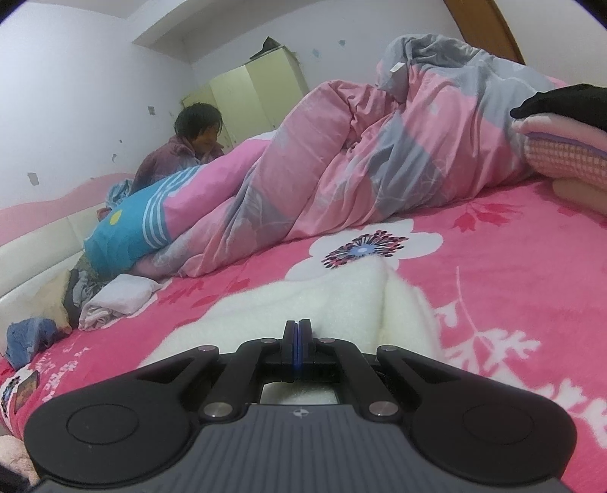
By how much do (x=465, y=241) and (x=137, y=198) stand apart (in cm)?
85.0

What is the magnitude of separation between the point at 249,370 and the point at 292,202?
532 mm

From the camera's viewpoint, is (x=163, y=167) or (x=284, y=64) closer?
(x=163, y=167)

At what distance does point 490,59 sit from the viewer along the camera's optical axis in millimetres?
454

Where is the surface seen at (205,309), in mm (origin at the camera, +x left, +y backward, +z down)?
(155, -436, 81)

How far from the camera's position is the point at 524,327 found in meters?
0.143

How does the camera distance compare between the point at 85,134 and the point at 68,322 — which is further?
the point at 85,134

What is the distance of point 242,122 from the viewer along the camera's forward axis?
210.9 centimetres

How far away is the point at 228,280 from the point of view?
1.777 ft

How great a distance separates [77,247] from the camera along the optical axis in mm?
1038

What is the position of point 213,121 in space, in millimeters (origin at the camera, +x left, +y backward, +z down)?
(398, -1145, -629)

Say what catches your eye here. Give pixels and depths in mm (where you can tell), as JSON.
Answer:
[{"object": "person", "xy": [189, 140], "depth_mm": 1127}, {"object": "blue pillow", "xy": [125, 235], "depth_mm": 687}, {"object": "white fleece", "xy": [323, 292]}]

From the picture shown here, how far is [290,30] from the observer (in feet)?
6.809

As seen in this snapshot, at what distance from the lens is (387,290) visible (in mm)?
172

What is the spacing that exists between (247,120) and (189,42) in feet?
4.901

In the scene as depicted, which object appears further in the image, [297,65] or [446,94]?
[297,65]

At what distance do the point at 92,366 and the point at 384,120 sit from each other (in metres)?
0.766

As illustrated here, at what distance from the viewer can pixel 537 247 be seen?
0.224 meters
